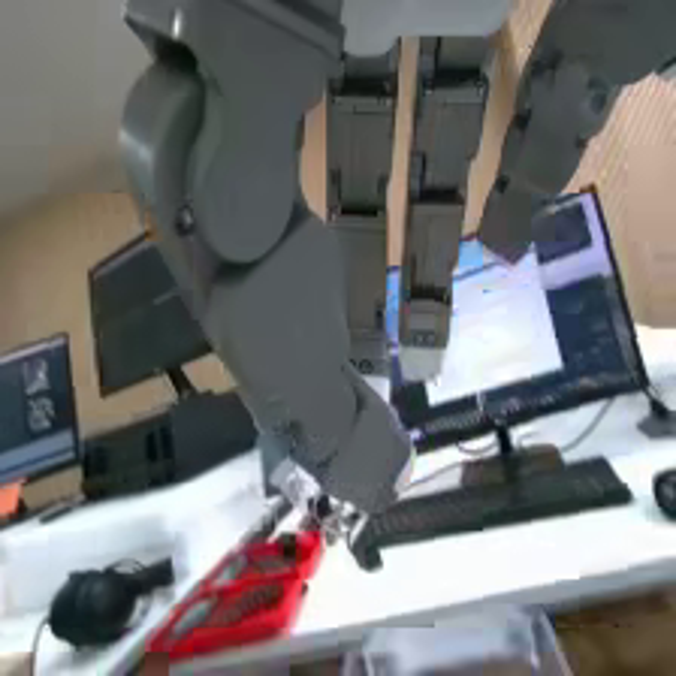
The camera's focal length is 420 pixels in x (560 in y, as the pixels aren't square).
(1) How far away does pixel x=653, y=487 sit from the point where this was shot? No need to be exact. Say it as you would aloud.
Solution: fifty-five centimetres
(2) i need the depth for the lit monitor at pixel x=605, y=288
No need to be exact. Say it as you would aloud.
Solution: eighty-one centimetres
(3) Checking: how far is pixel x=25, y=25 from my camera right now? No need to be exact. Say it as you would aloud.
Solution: two hundred twenty-eight centimetres
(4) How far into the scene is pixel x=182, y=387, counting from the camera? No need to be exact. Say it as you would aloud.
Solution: one hundred twenty-one centimetres
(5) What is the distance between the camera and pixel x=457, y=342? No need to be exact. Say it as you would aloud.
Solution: ninety-one centimetres
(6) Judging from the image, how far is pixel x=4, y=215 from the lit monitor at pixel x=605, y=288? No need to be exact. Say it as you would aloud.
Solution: four hundred thirty-eight centimetres
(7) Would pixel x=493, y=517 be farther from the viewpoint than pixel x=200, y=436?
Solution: no
